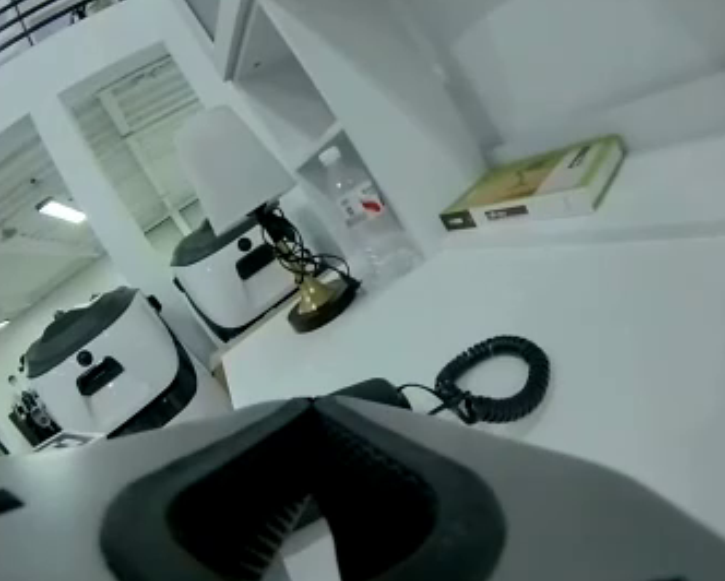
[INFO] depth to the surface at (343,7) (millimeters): 381
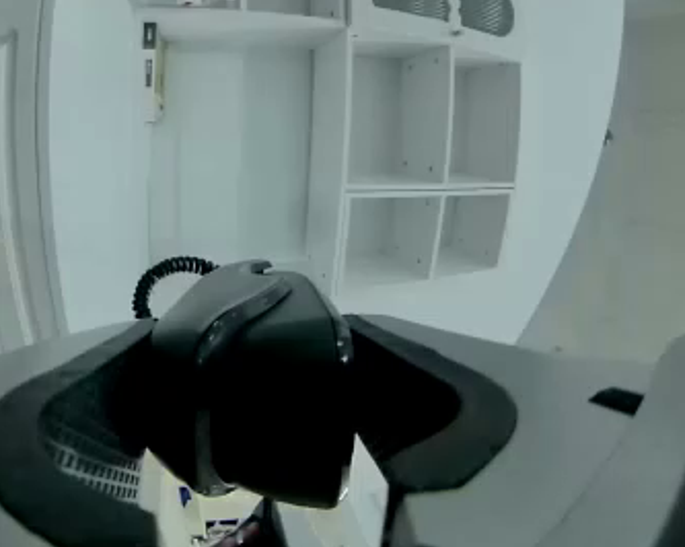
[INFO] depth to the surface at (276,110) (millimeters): 758
